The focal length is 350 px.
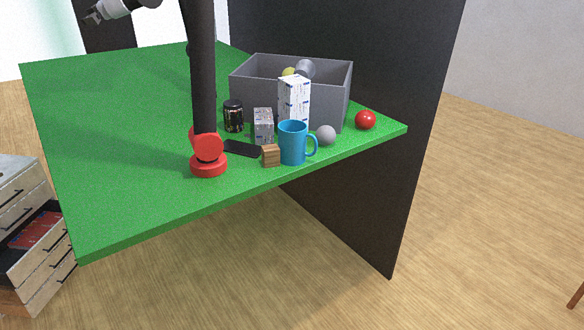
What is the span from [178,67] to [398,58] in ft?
3.552

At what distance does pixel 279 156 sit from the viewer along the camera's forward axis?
1.013 m

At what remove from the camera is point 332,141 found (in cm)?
111.5

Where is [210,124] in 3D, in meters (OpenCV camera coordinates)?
(-0.213, -0.107, 0.913)

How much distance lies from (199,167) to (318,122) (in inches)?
17.83

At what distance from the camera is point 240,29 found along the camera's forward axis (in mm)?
2279

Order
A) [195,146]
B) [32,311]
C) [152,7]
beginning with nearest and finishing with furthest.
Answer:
[195,146] < [152,7] < [32,311]

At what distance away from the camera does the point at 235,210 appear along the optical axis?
2.310m

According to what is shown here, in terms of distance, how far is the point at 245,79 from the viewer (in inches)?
46.56

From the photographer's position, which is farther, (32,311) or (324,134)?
(32,311)

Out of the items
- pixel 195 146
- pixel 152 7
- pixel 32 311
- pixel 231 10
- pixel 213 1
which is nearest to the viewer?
pixel 213 1

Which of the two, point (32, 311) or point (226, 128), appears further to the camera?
point (32, 311)

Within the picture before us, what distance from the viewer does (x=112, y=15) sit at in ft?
3.546

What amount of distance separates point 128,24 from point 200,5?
2057mm

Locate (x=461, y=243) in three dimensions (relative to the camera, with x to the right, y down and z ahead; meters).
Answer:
(1.020, 0.474, 2.097)

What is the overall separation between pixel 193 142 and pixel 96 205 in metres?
0.279

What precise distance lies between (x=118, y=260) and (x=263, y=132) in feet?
4.438

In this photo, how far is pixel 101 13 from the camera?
1079 mm

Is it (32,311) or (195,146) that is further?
(32,311)

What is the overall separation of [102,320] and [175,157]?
3.534 feet

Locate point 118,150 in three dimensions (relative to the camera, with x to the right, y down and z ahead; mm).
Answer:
(-540, -44, 1084)

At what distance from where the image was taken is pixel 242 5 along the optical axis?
2.173 metres

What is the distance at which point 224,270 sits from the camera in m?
1.888
